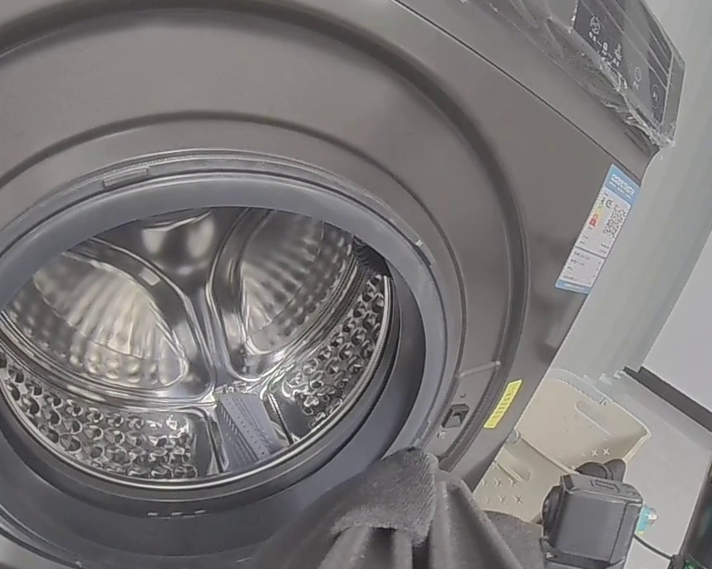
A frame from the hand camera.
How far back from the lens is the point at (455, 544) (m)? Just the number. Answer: 0.069
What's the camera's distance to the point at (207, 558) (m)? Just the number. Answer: 0.318
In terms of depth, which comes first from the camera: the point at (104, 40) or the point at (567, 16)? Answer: point at (104, 40)
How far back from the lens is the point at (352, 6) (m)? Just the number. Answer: 0.168
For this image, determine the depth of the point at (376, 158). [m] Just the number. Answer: 0.225
